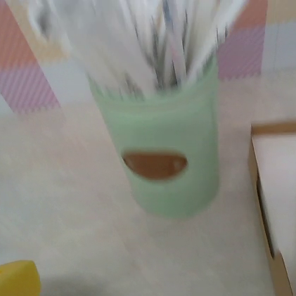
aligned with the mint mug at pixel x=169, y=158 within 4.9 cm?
Yes.
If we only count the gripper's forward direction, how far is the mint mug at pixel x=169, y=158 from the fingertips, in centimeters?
14.3 cm.
